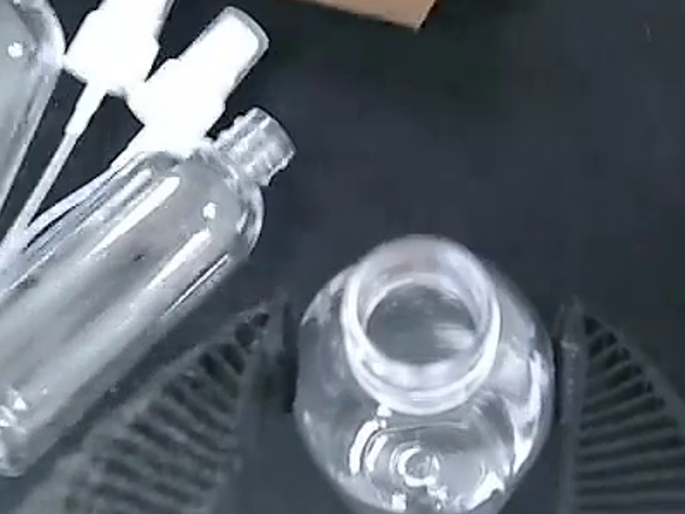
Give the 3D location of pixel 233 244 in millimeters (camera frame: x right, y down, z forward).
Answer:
(-31, -3, 222)

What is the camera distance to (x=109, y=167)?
239 mm

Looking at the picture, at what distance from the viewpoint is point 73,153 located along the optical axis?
239mm

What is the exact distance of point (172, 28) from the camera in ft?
0.813

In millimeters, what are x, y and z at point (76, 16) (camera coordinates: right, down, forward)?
(-84, -76, 245)

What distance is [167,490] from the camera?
94mm

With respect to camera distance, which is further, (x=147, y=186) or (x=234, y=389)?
(x=147, y=186)

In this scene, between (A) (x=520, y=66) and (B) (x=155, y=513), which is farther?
(A) (x=520, y=66)

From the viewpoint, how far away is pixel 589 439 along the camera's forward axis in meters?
0.100

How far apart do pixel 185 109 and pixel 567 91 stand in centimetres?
12.6

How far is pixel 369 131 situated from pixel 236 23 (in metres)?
0.053

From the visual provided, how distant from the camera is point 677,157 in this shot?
0.258 metres

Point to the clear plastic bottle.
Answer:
(419,432)

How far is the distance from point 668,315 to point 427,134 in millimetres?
98

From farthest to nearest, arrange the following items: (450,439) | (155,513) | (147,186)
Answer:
(147,186), (450,439), (155,513)

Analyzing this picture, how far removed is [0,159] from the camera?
0.719ft

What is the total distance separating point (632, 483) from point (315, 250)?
0.530 feet

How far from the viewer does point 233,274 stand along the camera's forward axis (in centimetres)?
24.3
